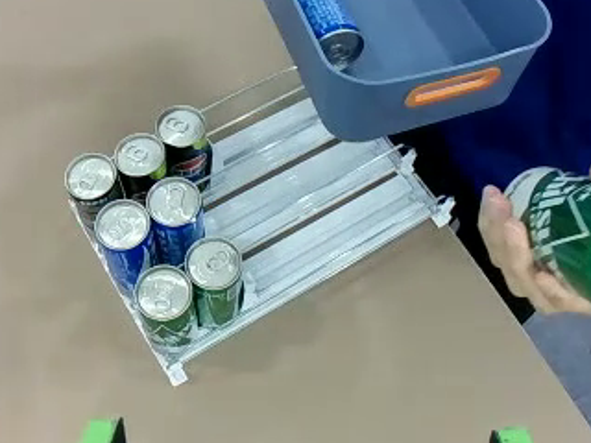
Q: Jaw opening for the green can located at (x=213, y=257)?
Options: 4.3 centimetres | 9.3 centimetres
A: 4.3 centimetres
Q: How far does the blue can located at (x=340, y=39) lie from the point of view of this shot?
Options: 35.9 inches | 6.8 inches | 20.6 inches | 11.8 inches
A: 20.6 inches
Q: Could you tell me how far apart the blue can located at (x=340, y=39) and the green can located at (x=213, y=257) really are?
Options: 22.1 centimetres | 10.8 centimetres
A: 22.1 centimetres
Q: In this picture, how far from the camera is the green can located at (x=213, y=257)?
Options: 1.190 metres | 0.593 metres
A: 0.593 metres
